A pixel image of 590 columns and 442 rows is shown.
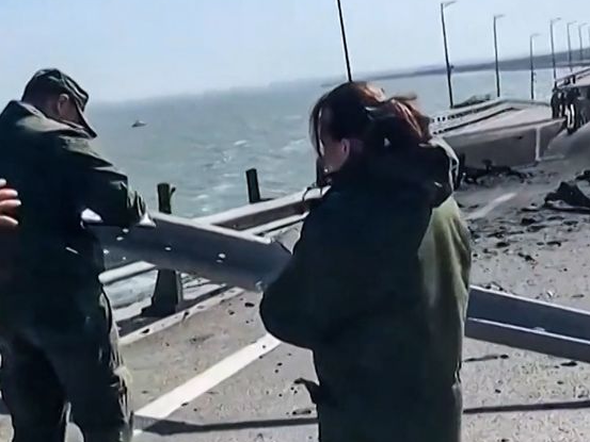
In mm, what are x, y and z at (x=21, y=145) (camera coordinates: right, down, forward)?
(-1025, -283, 4854)

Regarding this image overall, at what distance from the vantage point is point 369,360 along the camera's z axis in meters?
3.48

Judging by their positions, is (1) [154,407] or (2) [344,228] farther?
(1) [154,407]

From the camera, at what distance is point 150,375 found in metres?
8.72

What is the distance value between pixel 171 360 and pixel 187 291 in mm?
3012

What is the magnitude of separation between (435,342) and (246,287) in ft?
11.4

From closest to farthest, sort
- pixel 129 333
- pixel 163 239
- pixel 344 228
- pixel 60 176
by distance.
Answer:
pixel 344 228, pixel 60 176, pixel 163 239, pixel 129 333

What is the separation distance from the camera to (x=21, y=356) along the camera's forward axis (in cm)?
502

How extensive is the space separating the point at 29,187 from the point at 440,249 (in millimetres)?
1925

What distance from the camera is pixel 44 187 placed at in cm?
486

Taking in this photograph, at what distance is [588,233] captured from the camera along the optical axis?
48.3ft

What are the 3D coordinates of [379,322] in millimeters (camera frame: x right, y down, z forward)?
(228, 275, 3470)

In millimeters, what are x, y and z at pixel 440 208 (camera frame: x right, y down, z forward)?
(411, -36, 3638)

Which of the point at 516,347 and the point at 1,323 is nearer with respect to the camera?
the point at 1,323

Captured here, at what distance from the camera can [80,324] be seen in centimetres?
490

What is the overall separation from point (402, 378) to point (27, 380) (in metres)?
2.06

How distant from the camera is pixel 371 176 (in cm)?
349

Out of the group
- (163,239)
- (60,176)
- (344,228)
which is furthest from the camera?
(163,239)

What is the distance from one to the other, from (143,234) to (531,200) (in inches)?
467

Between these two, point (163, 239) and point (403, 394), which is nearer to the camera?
point (403, 394)

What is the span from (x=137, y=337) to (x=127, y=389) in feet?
16.7

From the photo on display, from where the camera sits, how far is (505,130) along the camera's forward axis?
30.7m

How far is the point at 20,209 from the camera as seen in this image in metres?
4.85
